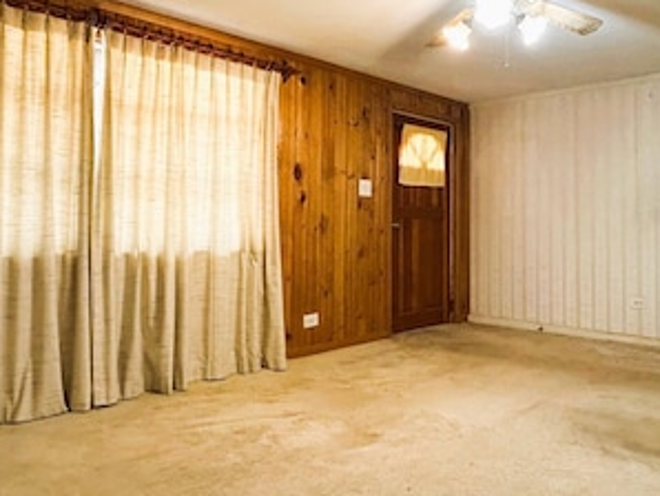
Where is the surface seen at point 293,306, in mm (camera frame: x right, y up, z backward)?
(-237, -434, -4372)

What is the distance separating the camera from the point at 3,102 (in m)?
3.04

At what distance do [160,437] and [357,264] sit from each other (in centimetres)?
237

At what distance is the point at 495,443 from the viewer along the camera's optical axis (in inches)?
102

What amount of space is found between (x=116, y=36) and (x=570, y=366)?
3.79 m

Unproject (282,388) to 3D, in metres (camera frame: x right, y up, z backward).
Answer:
(-0.26, -0.87, -3.61)

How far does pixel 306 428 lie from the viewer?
114 inches

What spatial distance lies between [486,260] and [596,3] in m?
3.19

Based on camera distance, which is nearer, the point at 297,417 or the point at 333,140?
the point at 297,417

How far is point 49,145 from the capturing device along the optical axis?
3172 mm

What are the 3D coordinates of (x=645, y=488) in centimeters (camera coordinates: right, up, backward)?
(126, -94, -208)

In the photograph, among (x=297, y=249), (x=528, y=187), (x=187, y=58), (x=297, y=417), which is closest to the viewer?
(x=297, y=417)

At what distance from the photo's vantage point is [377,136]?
494 cm

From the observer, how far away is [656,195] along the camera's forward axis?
4.41m

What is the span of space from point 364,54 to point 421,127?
1433 mm

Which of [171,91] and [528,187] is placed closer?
[171,91]

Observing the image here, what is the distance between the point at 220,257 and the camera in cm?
383

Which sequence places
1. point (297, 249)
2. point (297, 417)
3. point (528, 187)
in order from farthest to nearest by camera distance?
point (528, 187)
point (297, 249)
point (297, 417)

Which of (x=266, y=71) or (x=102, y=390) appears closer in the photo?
(x=102, y=390)

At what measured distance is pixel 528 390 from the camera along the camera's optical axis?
11.2 ft

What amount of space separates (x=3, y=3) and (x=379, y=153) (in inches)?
116

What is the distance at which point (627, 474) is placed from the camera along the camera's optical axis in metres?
2.20

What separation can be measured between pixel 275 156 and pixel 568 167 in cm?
287
